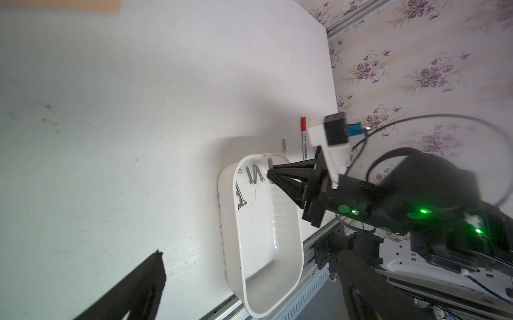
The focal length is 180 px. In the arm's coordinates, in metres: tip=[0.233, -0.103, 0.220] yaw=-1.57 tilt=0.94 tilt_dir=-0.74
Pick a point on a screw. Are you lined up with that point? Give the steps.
Screw: at (255, 166)
Spot straight below the gripper: (151, 217)
Gap right in the picture ≈ 0.192 m
Gap up in the picture ≈ 0.083 m
Picture right, in the arm's axes = (cos(yaw), sin(yaw)) = (cos(-1.57), sin(-1.57)) = (0.001, -1.000)
Picture up, in the arm's axes = (-sin(yaw), cos(yaw)) = (1.000, 0.001)
Move = gap right × picture right + gap up × picture up = 0.192 × (0.001, -1.000) + 0.083 × (1.000, 0.001) = (0.083, -0.192) m
Target = tip + move = (0.233, -0.103) + (0.083, -0.192) = (0.316, -0.295) m
Distance to move = √(0.083² + (-0.192)²) = 0.209 m
Lined up (within 0.02 m)? 0.209 ≥ 0.02, so no
